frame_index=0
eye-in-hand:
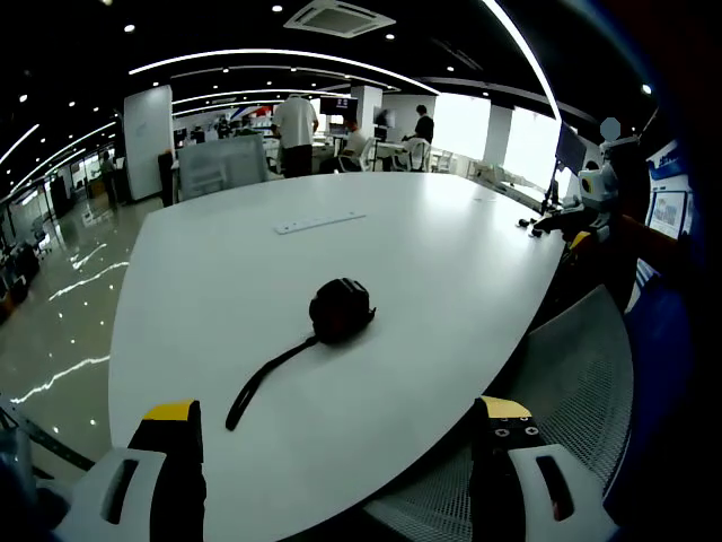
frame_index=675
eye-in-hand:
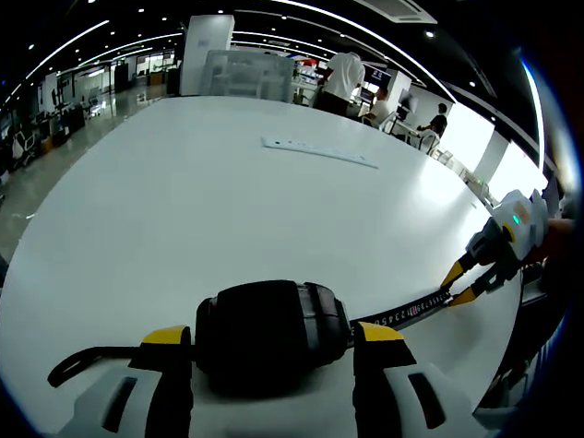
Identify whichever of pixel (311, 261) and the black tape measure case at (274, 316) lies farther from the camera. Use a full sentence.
For pixel (311, 261) versus the black tape measure case at (274, 316), the deeper object is pixel (311, 261).

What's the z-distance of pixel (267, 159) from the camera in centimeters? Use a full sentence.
Measured from the camera, pixel (267, 159) is 33.3 cm away.

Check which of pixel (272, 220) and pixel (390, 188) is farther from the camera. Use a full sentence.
Depth comparison of pixel (272, 220) and pixel (390, 188): the farther is pixel (390, 188).

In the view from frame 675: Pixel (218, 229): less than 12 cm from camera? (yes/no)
No.

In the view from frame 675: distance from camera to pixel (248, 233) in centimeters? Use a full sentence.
The camera is separated from pixel (248, 233) by 20.1 cm.

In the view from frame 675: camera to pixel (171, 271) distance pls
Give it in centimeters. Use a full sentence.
Looking through the camera, pixel (171, 271) is about 14.6 cm away.

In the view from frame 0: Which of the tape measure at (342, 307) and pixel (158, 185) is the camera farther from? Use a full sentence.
Between the tape measure at (342, 307) and pixel (158, 185), the greater distance from the camera belongs to pixel (158, 185).

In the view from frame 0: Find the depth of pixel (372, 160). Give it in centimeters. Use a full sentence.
The depth of pixel (372, 160) is 411.4 cm.

